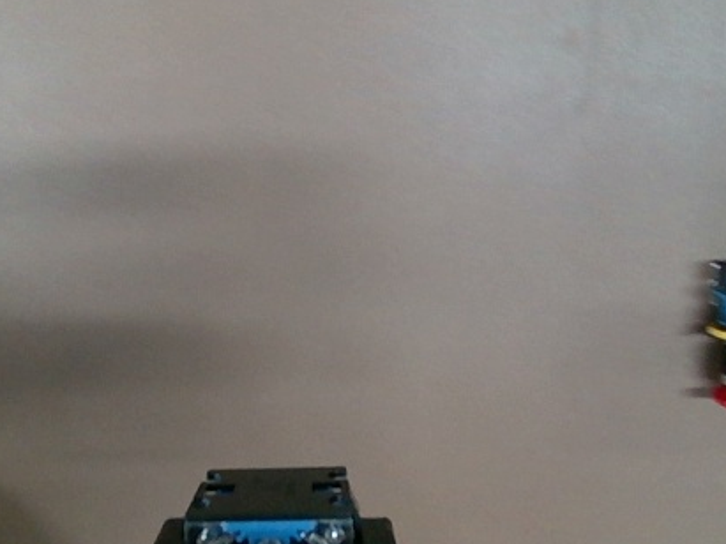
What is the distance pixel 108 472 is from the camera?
39.1 centimetres

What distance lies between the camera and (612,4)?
33.8 centimetres

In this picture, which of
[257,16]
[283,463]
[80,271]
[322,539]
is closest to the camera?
[322,539]

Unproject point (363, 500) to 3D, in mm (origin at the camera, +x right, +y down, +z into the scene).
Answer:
(0, 135, 397)

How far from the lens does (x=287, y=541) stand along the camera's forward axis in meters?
0.130

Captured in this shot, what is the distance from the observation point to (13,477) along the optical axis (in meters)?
0.390

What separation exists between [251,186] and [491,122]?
0.413 feet

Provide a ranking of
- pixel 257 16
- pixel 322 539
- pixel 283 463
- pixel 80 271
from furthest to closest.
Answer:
pixel 283 463 > pixel 80 271 > pixel 257 16 > pixel 322 539

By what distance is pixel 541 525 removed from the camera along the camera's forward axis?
40.2cm

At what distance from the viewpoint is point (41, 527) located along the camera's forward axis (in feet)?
1.306

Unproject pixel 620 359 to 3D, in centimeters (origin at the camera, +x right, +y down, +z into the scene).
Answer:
(14.0, 4.8, 38.0)

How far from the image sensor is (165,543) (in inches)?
5.51

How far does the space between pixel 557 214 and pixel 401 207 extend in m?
0.080

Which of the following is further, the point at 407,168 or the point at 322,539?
the point at 407,168

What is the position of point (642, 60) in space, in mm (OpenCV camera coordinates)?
(135, -102, 344)

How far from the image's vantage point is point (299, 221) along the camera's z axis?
1.182ft

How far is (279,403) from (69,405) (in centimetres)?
12.2

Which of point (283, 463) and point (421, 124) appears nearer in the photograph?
point (421, 124)

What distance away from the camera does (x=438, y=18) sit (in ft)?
1.110

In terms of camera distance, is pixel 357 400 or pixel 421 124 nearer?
pixel 421 124

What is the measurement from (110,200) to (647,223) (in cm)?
28.0

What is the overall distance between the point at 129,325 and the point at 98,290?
0.026 metres
